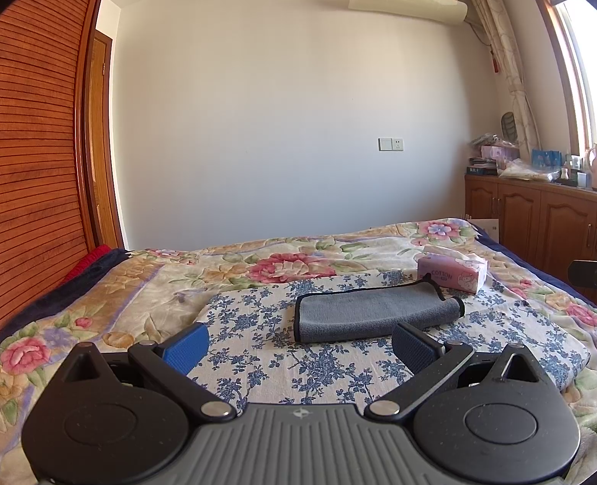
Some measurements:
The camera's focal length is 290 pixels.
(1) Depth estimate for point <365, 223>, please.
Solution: I'd estimate 71.5 in.
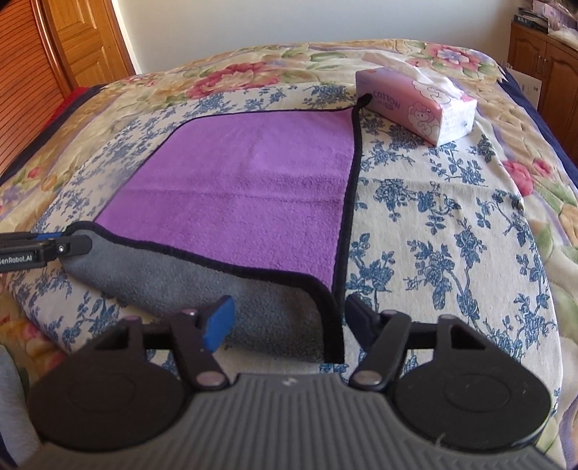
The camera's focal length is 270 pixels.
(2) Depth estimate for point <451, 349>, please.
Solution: I'd estimate 2.4 in.
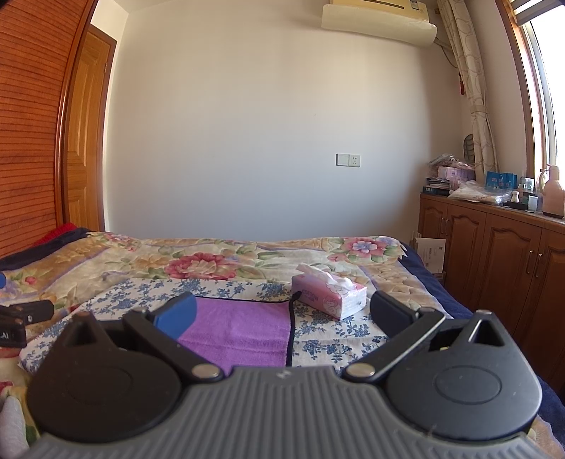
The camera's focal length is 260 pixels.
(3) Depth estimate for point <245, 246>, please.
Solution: I'd estimate 40.2 in.
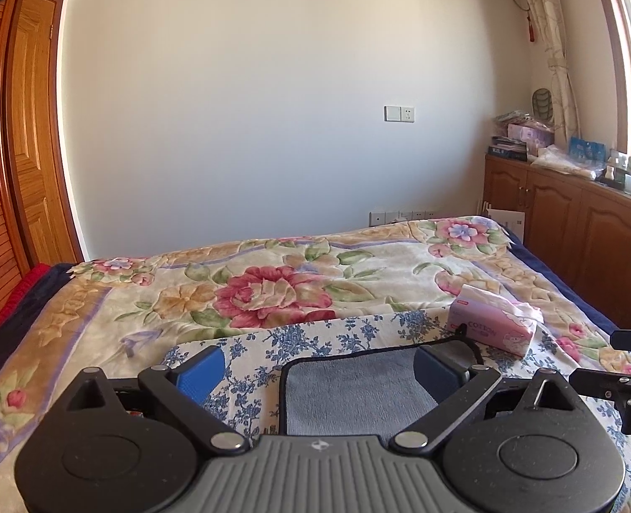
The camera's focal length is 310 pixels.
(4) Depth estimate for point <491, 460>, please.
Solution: I'd estimate 1.8 in.
